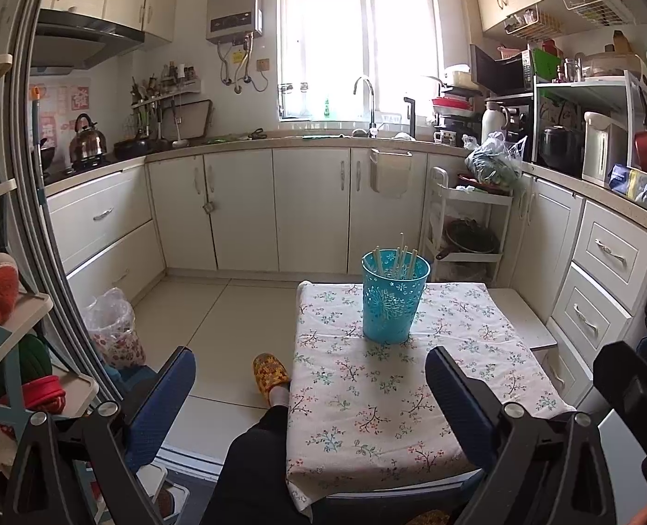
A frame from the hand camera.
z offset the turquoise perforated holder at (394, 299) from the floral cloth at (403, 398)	7.0 cm
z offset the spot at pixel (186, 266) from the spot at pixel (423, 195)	27.0 cm
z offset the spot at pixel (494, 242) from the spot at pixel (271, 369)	29.4 cm
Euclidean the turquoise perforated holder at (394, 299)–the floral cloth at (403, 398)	17.3 cm
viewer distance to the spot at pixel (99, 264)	100.6 cm
